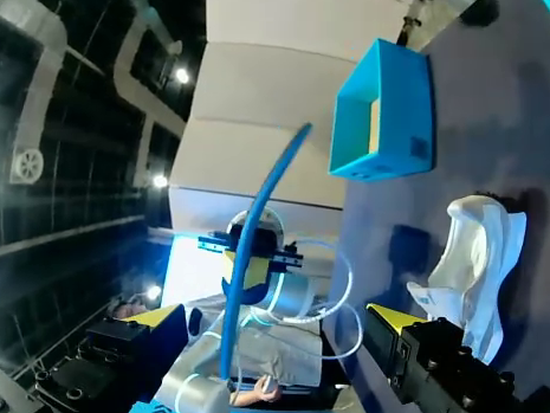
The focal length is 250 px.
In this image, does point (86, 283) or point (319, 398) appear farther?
point (86, 283)

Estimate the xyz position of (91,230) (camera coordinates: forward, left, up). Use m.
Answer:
(3.619, 3.328, -0.388)

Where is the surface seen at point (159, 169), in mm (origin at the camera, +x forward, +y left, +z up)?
(5089, 2573, 835)

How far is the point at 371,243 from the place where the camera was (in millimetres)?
718

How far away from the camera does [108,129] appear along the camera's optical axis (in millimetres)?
3560

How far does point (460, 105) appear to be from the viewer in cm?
35.4

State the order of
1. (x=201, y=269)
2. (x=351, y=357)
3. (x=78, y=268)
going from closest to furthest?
(x=351, y=357) < (x=201, y=269) < (x=78, y=268)

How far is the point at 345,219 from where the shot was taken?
3.262 ft

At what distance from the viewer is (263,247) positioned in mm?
300

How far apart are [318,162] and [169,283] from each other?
62.88 inches

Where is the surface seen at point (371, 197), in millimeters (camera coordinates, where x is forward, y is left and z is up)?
(763, -313, 33)

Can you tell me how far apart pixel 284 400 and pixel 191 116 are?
3.054 metres

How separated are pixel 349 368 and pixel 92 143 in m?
4.526

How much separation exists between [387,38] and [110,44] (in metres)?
4.040

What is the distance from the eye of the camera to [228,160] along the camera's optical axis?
1.997 meters

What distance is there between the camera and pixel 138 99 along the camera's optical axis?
4.022 meters

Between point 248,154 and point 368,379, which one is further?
point 248,154

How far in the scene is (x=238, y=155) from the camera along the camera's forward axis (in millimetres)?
2014

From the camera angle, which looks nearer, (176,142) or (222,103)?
(222,103)

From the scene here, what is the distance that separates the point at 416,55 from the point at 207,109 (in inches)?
77.17

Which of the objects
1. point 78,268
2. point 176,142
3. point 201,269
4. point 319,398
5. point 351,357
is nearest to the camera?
point 351,357

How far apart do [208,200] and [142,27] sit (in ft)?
13.101

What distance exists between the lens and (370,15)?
1591mm
